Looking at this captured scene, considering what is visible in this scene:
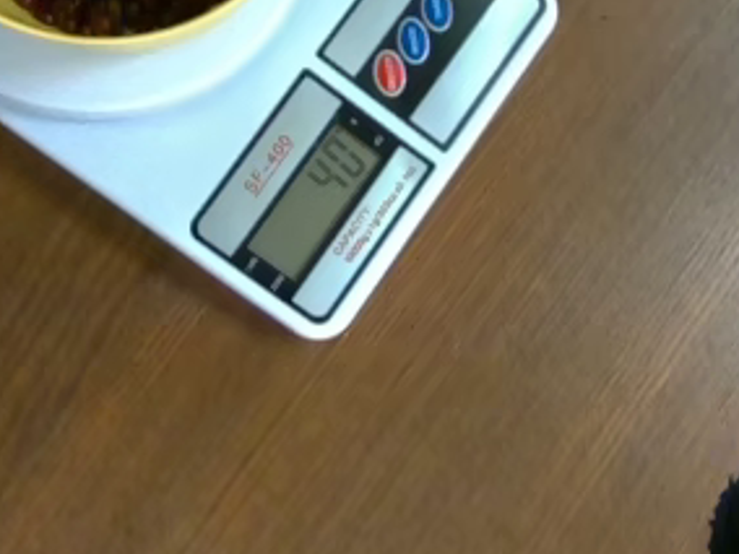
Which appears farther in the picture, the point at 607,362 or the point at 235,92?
the point at 607,362

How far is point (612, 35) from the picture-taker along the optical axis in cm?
31.7

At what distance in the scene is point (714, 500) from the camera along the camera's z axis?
31.2 cm

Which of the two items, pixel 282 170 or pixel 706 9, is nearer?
pixel 282 170

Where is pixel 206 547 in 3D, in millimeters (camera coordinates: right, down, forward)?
(-56, 91, 292)

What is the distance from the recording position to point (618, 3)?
0.317 metres

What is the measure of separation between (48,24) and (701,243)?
239mm

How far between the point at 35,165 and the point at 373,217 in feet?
0.397

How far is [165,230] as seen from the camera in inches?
10.76

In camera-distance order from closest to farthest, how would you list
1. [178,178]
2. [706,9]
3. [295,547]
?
[178,178], [295,547], [706,9]

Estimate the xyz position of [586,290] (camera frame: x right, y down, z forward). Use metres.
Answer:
(0.078, 0.004, 0.311)

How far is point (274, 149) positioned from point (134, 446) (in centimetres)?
11.2

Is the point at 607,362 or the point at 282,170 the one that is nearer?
the point at 282,170

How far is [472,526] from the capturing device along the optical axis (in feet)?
0.992

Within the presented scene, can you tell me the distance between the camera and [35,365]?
289 mm

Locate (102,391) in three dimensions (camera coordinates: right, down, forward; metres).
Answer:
(-0.092, 0.039, 0.291)

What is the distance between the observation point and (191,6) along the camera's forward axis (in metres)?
0.255

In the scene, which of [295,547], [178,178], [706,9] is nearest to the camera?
[178,178]

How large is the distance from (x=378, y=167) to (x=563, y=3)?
101mm

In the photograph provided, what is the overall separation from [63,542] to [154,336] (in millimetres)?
74

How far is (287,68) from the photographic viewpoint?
0.919 ft

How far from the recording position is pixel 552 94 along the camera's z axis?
313 mm

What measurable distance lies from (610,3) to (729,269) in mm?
109
